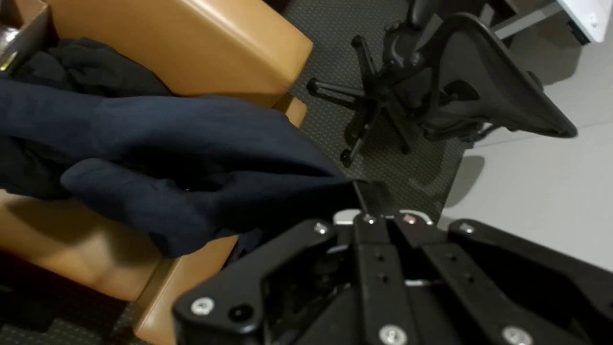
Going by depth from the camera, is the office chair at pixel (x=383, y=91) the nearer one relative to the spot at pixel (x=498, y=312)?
no
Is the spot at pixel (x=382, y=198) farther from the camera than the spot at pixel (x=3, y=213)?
no
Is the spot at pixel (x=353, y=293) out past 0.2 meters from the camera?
no
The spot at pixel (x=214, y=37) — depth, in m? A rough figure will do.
0.74
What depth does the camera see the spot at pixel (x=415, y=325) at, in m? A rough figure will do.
0.07
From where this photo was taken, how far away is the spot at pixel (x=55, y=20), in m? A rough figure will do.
0.80
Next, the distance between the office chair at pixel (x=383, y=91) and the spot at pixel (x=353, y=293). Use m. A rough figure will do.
1.35
